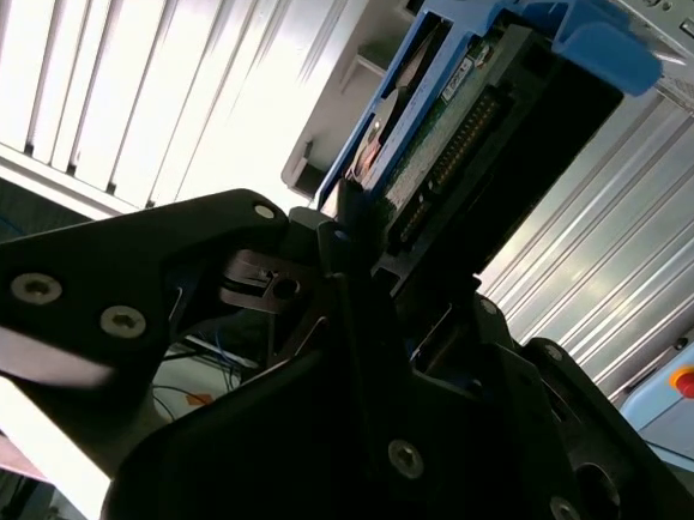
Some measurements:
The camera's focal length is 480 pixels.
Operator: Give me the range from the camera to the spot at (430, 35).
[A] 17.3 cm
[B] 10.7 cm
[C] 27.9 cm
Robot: [A] 17.3 cm
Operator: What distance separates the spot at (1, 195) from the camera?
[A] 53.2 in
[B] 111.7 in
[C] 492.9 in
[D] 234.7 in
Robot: [A] 53.2 in
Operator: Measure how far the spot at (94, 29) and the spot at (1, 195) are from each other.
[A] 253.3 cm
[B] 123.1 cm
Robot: [B] 123.1 cm
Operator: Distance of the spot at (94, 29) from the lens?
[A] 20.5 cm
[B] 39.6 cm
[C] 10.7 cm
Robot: [B] 39.6 cm
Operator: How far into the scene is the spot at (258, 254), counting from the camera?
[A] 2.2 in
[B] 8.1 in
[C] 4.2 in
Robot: [C] 4.2 in
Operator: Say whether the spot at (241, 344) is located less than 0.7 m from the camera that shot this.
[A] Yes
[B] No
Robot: [B] No
